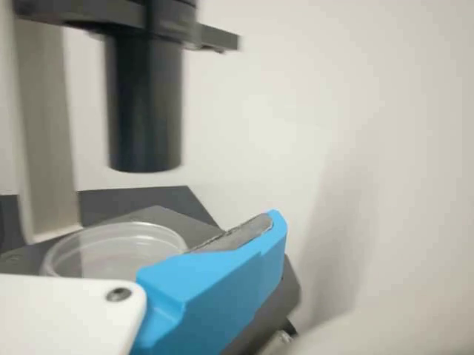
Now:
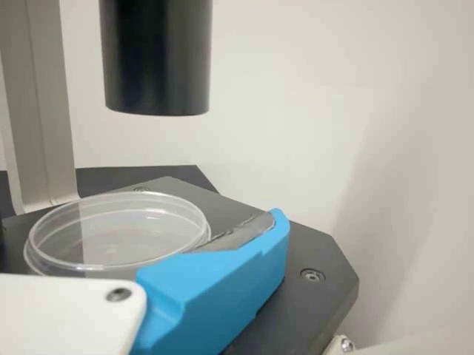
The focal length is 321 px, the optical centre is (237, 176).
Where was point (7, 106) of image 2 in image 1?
[29, 185]
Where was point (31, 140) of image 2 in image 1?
[45, 211]
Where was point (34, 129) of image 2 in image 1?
[48, 202]
